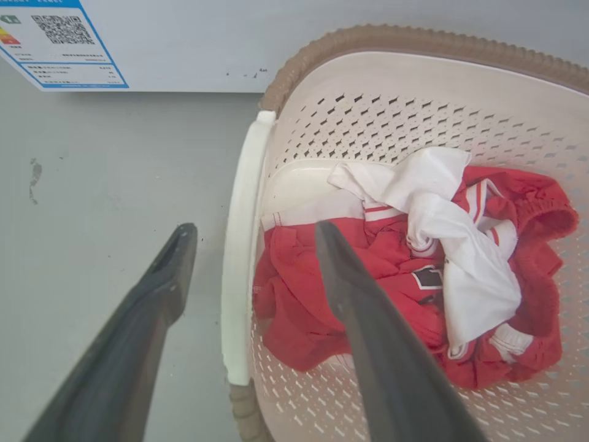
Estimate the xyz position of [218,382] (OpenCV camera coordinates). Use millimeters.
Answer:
(-72, 154, 283)

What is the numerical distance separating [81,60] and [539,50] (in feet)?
1.102

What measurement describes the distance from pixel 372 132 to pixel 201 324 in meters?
0.234

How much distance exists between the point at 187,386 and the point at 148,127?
25.6cm

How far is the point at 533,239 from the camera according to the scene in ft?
0.909

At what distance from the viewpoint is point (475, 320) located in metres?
0.255

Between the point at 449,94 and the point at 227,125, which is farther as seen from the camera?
the point at 227,125

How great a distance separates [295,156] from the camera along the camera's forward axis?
0.937 feet

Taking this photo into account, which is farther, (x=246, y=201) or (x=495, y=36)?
(x=495, y=36)

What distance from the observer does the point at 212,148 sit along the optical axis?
0.982 ft

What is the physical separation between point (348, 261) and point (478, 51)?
0.611 feet

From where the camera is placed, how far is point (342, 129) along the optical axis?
0.843ft

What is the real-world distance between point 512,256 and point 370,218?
0.410 feet

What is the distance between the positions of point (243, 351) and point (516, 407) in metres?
0.253

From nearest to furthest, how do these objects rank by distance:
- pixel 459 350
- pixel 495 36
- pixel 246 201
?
pixel 246 201 → pixel 495 36 → pixel 459 350

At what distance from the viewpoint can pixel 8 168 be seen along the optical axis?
26.2 centimetres

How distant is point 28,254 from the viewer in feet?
0.848

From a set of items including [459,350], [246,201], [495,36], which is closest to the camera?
[246,201]

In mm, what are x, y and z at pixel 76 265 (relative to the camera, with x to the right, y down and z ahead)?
(-208, 43, 266)

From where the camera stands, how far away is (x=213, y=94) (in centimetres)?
30.2

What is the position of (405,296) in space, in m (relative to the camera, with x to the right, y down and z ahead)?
(0.089, 0.061, 0.254)

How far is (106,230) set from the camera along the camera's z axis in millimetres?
275
